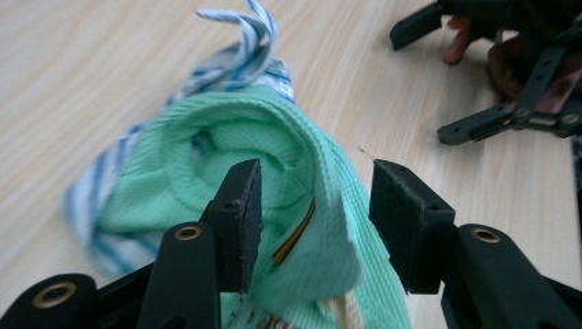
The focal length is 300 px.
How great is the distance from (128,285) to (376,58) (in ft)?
0.78

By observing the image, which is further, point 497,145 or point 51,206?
point 497,145

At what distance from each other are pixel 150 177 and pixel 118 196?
0.01 metres

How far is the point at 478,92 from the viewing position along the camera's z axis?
254 mm

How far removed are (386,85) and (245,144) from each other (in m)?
0.14

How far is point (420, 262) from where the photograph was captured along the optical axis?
74 millimetres

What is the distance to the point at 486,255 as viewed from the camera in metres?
0.06

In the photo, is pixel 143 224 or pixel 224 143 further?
pixel 224 143

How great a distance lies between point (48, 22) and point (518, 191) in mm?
338

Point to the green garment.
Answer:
(288, 170)

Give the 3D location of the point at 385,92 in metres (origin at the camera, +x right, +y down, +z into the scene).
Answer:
(0.072, -0.056, 0.228)

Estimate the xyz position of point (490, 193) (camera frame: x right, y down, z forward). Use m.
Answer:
(0.140, 0.020, 0.207)

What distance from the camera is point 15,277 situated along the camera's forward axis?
0.13m

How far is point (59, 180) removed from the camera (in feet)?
0.48

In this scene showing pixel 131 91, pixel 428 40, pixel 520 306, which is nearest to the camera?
pixel 520 306

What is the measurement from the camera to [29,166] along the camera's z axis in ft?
0.48

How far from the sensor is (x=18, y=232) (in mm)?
133

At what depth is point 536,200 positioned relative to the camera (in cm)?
21.4
